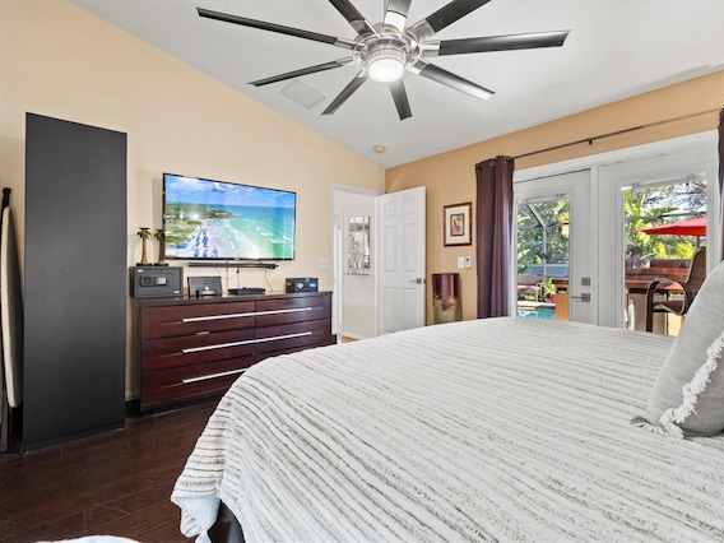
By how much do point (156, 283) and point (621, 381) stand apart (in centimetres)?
303

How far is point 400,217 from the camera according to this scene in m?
4.60

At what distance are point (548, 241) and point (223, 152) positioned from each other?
3.19 m

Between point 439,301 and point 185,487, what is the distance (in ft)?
10.6

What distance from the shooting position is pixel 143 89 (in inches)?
123

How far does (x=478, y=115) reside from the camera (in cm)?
336

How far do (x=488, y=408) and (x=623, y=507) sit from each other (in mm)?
377

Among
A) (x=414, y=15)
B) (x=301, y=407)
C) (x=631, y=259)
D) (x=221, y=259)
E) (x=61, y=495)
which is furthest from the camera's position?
(x=221, y=259)

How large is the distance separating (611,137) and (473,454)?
320 cm

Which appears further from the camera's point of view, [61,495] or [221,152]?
[221,152]

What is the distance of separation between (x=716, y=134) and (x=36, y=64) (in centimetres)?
478

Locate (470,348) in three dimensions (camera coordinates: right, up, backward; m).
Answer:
(0.46, -0.33, -1.55)

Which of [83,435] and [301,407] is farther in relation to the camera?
[83,435]

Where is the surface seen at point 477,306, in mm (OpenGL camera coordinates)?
(1185, -360, -3761)

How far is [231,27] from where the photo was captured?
2718 mm

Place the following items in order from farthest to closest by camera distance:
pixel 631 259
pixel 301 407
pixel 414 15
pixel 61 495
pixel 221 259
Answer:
pixel 221 259 > pixel 631 259 > pixel 414 15 > pixel 61 495 > pixel 301 407

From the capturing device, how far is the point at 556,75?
8.84 feet

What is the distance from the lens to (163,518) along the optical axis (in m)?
1.67

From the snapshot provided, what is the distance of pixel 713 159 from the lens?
8.23 ft

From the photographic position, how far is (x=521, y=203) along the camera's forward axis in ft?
11.7

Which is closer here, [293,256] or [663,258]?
[663,258]

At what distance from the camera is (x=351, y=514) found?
648mm

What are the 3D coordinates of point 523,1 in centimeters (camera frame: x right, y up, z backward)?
(93, 156, -212)
